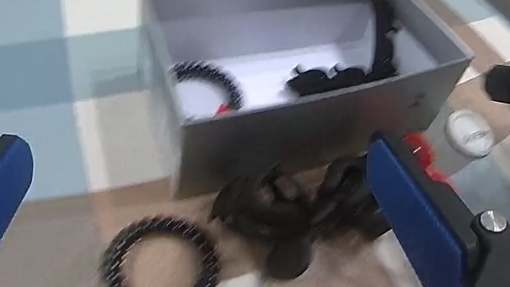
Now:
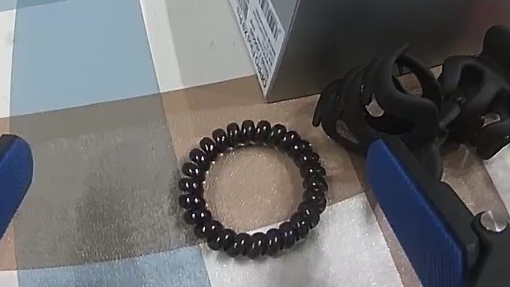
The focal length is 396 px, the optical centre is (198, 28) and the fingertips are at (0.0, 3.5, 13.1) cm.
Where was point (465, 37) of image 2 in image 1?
[356, 137]
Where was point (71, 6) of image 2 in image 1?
[20, 115]
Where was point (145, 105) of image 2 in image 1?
[77, 201]
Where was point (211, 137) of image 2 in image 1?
[129, 227]
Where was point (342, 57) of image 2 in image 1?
[234, 167]
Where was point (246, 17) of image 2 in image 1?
[159, 131]
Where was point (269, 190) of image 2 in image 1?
[175, 268]
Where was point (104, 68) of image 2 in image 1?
[45, 170]
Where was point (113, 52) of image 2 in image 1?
[53, 157]
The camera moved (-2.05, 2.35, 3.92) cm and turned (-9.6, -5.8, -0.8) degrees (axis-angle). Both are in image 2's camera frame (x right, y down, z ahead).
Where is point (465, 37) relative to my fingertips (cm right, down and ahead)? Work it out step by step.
Same point in image 1: (356, 137)
Lens distortion: too large to triangulate
Estimated depth ~ 15.6 cm
Right of the camera ~ 12.6 cm
Down from the camera ~ 0.4 cm
From the fingertips = (right, down, depth) - fingertips = (12.6, 0.4, 15.6) - (0.0, 3.5, 13.1) = (12.6, -3.1, 2.5) cm
Would closing now pinch that exact spot? no
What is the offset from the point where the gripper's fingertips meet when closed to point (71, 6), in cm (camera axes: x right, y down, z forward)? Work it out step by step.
Same point in image 1: (20, 115)
Lens distortion: too large to triangulate
Estimated depth ~ 18.7 cm
Right of the camera ~ -6.3 cm
Down from the camera ~ -1.1 cm
From the fingertips = (right, down, depth) - fingertips = (-6.3, -1.1, 18.7) - (0.0, 3.5, 13.1) = (-6.3, -4.6, 5.6) cm
Would closing now pinch that exact spot? no
